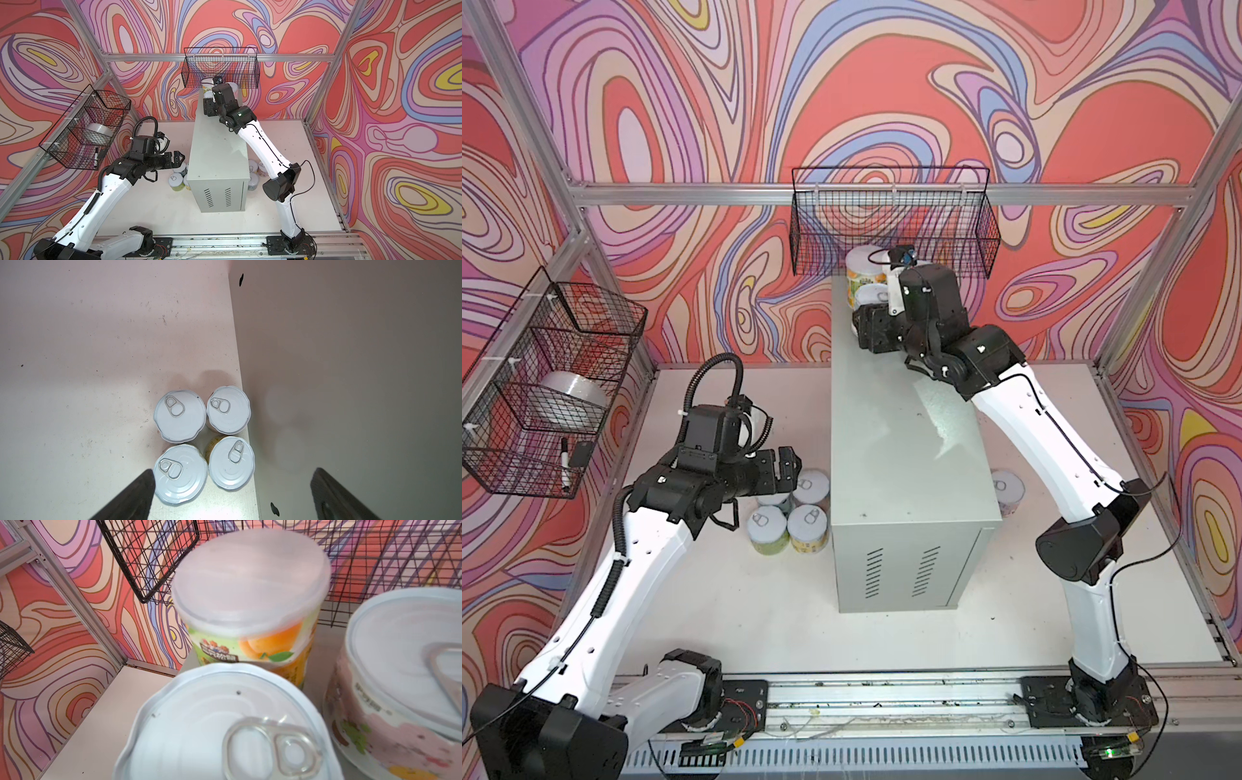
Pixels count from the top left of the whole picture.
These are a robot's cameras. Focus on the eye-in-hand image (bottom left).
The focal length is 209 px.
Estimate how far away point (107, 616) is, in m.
0.620
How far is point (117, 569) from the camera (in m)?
0.477
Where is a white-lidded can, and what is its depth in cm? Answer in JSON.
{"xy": [224, 764], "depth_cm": 7.2}
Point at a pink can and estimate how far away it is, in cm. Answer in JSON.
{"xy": [418, 715], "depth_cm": 7.1}
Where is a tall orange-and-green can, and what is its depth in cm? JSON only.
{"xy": [251, 602], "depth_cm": 8.6}
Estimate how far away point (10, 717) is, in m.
0.502
